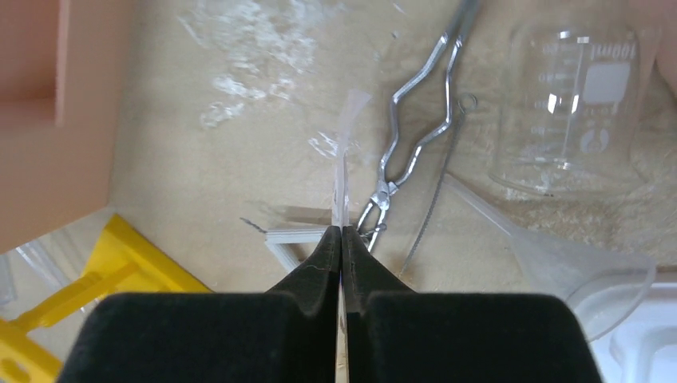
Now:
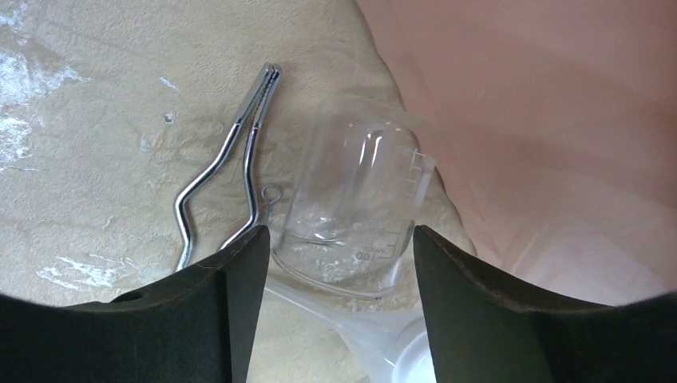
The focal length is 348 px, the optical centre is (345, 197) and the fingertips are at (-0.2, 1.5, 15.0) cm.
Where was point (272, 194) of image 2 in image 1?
[467, 103]
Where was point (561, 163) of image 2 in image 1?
out of view
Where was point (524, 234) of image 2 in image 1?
out of view
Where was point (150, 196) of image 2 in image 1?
[375, 96]
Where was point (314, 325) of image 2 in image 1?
[493, 236]
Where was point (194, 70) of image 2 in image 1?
out of view
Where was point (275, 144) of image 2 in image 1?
[477, 57]
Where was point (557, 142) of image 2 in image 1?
out of view
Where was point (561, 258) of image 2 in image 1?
out of view
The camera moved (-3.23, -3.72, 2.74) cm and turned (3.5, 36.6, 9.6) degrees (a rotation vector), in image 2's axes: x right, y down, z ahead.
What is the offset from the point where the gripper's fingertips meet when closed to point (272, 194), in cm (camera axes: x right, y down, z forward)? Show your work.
Same point in image 1: (467, 103)
Lens distortion: small
With the camera's turn undone = (467, 103) rotated by (-3.5, -36.6, -9.6) degrees = (222, 126)
Parallax in y = 126 - 194 = -68 px
Pixels from centre = 126 - 197 = -71 px
Depth = (focal length * move down - pixels from centre * move ahead) / parallax = (348 * (-3.72) - (-71) * 2.74) / (-68) = (-1294.56 - (-194.54)) / (-68) = -1100.02 / (-68) = 16.2 cm
Right of the camera = (x - centre x) * depth / focal length = (272 - 345) * 16.2 / 348 = -3.4 cm
Down from the camera = (y - centre y) * depth / focal length = (194 - 197) * 16.2 / 348 = -0.1 cm
Offset = (right, down, depth) - fingertips = (-3.4, -0.1, 16.2) - (-0.2, 1.5, 15.0) = (-3.2, -1.6, 1.2) cm
Would the fingertips close on that exact spot? no
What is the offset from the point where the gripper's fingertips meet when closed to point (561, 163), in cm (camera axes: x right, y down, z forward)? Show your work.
Same point in image 1: out of view, so can't triangulate
Depth ≈ 23.1 cm
Right of the camera ≈ 14.6 cm
Down from the camera ≈ -2.3 cm
Offset = (right, down, depth) - fingertips = (14.6, -2.3, 23.1) - (-0.2, 1.5, 15.0) = (14.8, -3.8, 8.1) cm
Would the fingertips close on that exact spot? no
